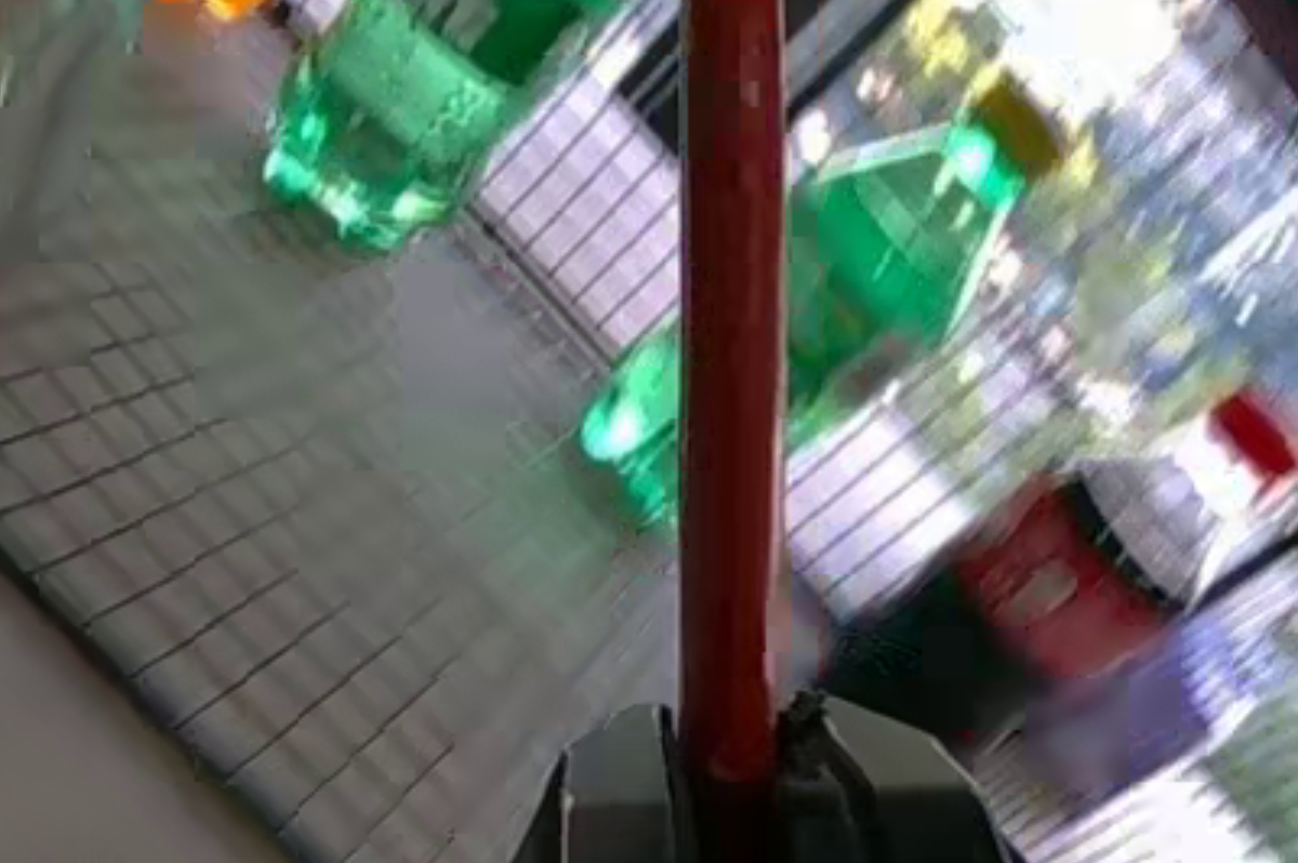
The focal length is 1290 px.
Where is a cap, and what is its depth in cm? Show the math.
Location: (1033, 124)
Opposite edges: (983, 90), (1056, 164)
Size in pixels = sqrt((1056 - 983)^2 + (164 - 90)^2) = 104 px
True size: about 2.7 cm
Distance from the camera = focal length * true size / size in pixels = 1290 * 2.7 / 104 = 33.5 cm
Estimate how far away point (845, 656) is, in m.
0.40
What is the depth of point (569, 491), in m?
0.40
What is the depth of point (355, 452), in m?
0.33
